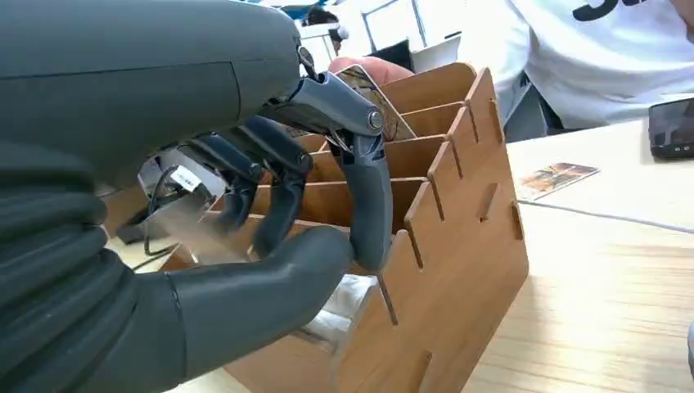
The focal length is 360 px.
What's the camera's distance to pixel [629, 21]? (in centimeters) Tell me briefly.
Answer:
Somewhere near 51.6 centimeters.
What's the camera's distance to pixel [516, 42]? (in centimeters) Tell me briefly.
Answer:
Somewhere near 57.6 centimeters.
What's the camera's distance to pixel [629, 17]? (in centimeters) Tell me briefly.
Answer:
Somewhere near 51.5 centimeters.
What's the camera's distance to pixel [522, 19]? (in centimeters) Tell me briefly.
Answer:
Somewhere near 56.8 centimeters.
